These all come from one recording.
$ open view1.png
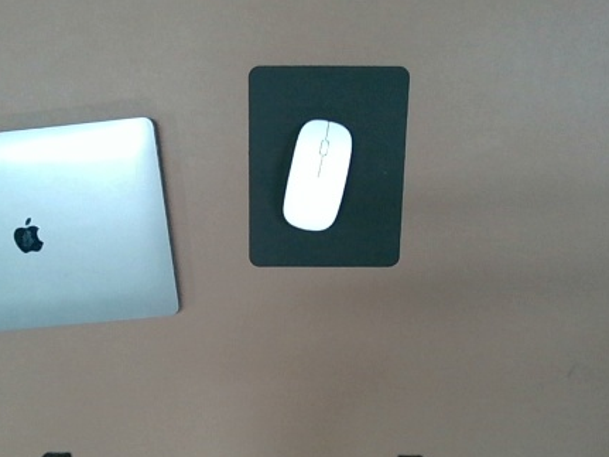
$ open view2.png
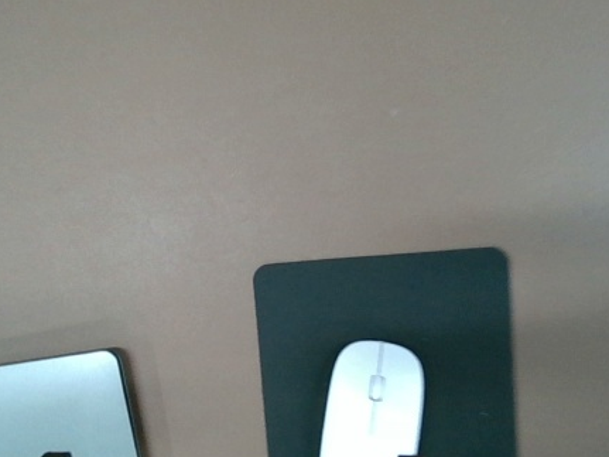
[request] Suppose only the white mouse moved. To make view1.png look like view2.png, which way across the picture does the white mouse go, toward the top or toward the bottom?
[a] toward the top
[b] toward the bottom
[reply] b
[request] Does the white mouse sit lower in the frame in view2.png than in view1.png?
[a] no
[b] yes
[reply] b
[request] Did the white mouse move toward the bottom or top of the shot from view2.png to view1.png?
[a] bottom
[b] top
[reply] b
